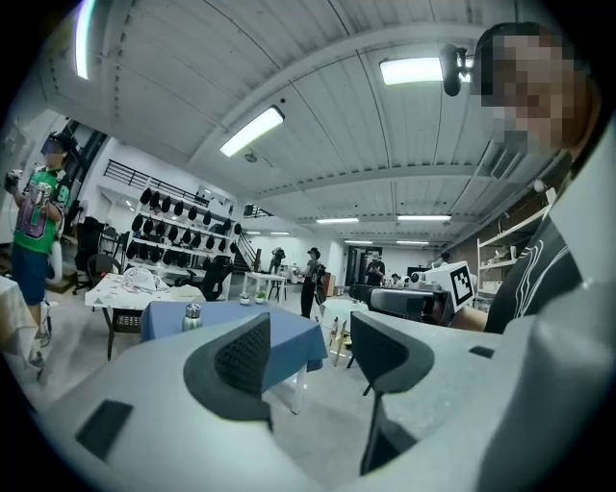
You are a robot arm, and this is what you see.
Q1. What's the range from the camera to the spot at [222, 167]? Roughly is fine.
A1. 2.6 m

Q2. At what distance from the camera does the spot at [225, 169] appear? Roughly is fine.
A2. 2.7 m

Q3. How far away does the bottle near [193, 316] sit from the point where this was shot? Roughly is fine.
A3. 0.4 m

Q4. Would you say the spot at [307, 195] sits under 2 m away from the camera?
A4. no

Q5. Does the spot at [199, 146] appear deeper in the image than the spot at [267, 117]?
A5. yes

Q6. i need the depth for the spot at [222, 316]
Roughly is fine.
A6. 0.7 m

